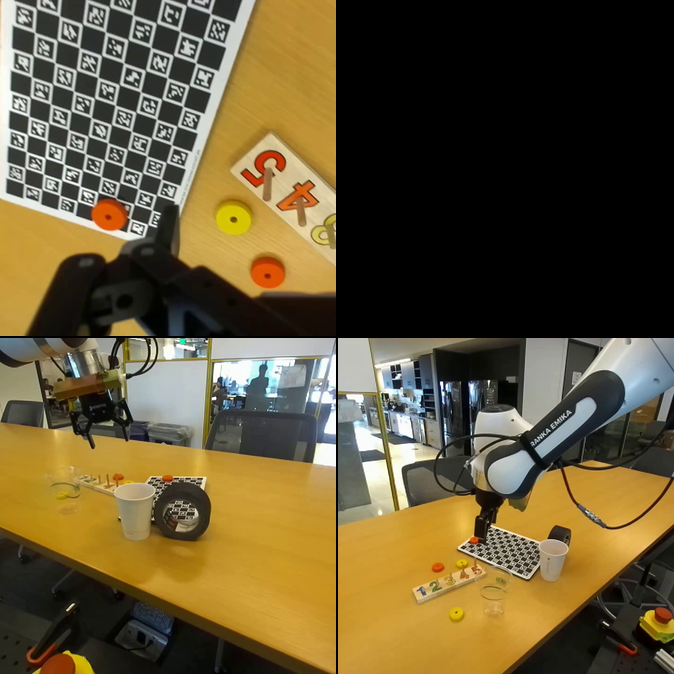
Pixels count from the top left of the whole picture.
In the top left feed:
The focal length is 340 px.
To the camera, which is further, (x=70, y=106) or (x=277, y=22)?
(x=70, y=106)

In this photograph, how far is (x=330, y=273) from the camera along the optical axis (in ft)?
1.14

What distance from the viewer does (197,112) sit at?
12.07 inches

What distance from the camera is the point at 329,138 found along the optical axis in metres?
0.29

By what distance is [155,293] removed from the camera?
10.5cm

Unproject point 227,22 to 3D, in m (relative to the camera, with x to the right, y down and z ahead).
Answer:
(0.047, -0.115, 0.267)

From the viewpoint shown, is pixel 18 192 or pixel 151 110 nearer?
pixel 151 110

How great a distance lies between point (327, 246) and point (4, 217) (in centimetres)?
37.9

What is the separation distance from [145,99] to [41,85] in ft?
0.32

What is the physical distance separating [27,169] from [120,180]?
0.10 metres

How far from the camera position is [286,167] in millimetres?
299

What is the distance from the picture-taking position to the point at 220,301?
0.08m

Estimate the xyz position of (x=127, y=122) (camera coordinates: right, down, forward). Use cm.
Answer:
(-3.7, -4.3, 32.7)

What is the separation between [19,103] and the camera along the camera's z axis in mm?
344

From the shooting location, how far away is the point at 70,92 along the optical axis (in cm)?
32.7

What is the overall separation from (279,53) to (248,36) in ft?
0.09

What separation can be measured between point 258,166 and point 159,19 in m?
0.15

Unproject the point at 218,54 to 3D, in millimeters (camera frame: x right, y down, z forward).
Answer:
(42, -94, 280)

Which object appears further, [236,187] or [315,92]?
[236,187]

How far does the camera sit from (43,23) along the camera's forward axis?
0.30 metres

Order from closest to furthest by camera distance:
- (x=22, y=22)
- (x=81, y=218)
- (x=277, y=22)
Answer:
(x=277, y=22) < (x=22, y=22) < (x=81, y=218)

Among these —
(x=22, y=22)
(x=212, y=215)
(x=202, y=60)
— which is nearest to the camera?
(x=202, y=60)

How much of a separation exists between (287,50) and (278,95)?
37 millimetres
